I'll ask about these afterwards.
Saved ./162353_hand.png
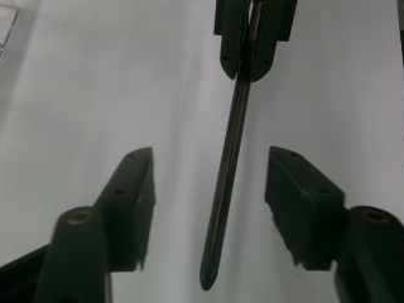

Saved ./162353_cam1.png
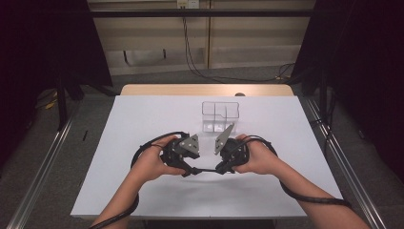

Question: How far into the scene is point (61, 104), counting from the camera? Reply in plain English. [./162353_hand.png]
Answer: In camera coordinates, point (61, 104) has a depth of 19.2cm.

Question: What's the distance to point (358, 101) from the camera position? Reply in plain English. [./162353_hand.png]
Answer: Point (358, 101) appears at a camera distance of 19.4cm.

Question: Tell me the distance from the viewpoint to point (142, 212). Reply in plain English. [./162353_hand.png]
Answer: Measured from the camera, point (142, 212) is 8.0cm away.

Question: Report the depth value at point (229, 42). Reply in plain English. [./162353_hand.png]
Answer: The camera sees point (229, 42) at a depth of 12.3cm.

